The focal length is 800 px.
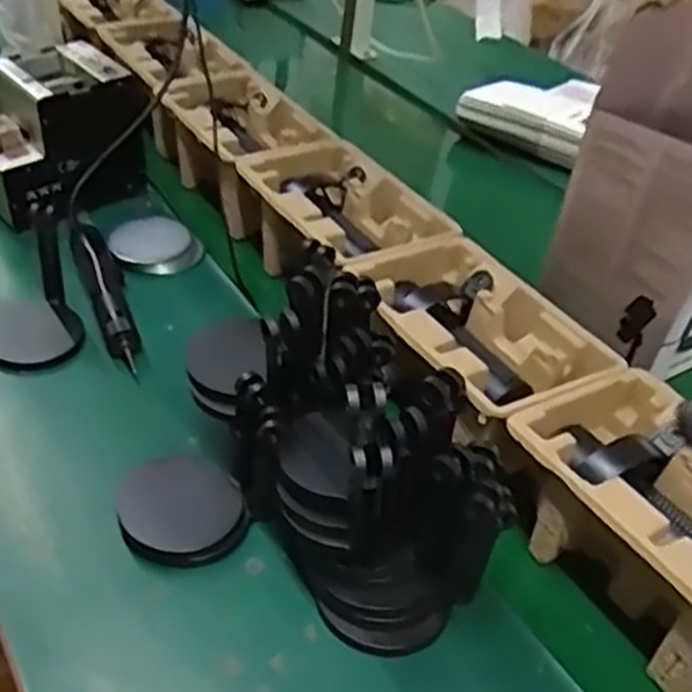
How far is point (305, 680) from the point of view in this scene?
52.5cm

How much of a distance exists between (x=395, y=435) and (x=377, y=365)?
0.168 m

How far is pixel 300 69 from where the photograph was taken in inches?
70.92

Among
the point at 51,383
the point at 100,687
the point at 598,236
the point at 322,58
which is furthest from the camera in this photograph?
the point at 322,58

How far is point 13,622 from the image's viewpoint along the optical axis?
546mm

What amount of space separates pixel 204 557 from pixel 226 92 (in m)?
0.679

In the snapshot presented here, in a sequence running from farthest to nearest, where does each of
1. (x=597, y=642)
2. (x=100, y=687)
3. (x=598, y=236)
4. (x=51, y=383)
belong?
(x=598, y=236) → (x=51, y=383) → (x=597, y=642) → (x=100, y=687)

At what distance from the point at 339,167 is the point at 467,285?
25.2 centimetres

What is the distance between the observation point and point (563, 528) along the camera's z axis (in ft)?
2.017

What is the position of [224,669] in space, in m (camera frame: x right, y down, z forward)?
(-0.084, 0.227, 0.528)

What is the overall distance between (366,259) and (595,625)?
372mm

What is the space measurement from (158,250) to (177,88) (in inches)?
8.64

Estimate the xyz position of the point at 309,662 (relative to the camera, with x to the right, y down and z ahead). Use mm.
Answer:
(-25, 223, 537)

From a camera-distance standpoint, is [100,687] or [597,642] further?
[597,642]

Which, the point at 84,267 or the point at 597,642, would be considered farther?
the point at 84,267

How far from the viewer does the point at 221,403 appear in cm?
63.2

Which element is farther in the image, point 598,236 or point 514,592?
point 598,236

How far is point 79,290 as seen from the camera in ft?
2.742

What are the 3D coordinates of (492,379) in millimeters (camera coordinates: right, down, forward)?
(120, 31, 684)

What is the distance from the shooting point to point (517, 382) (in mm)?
694

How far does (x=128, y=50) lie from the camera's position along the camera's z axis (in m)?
1.117

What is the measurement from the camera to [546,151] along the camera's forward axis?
118.7 centimetres

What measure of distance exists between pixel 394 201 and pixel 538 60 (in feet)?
2.324
